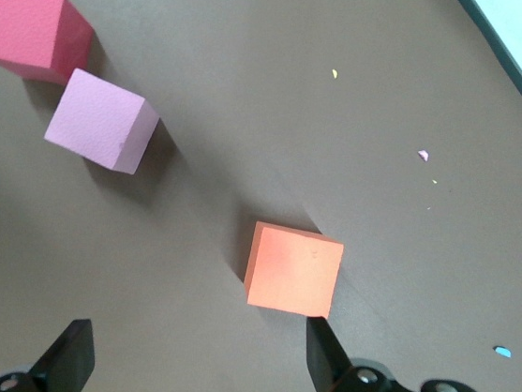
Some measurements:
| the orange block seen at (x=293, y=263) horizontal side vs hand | Right. |
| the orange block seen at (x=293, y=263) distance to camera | 10.8 inches. |
